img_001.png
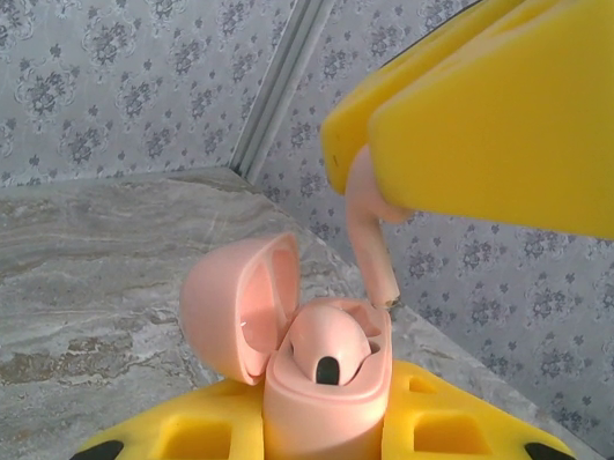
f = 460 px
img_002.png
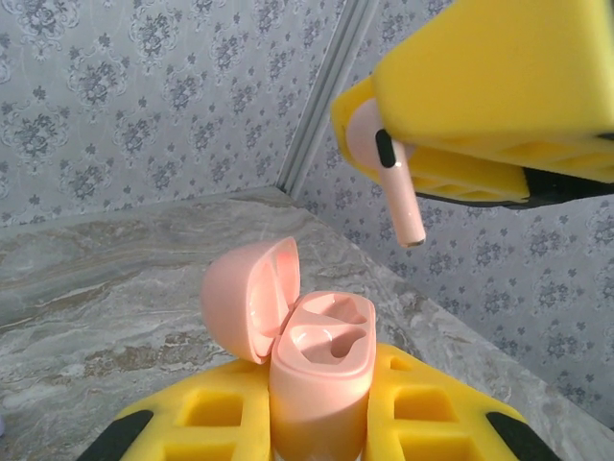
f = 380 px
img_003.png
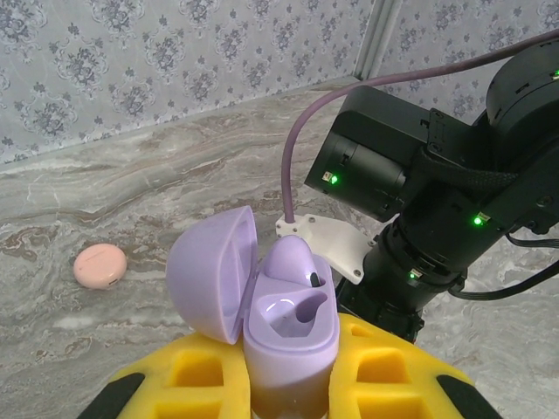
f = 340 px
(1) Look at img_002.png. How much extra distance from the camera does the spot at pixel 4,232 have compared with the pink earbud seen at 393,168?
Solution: 0.332 m.
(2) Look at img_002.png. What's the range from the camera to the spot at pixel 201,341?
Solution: 0.385 m.
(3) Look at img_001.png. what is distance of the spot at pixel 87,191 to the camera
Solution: 0.539 m.
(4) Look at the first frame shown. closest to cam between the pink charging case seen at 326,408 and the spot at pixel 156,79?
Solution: The pink charging case seen at 326,408.
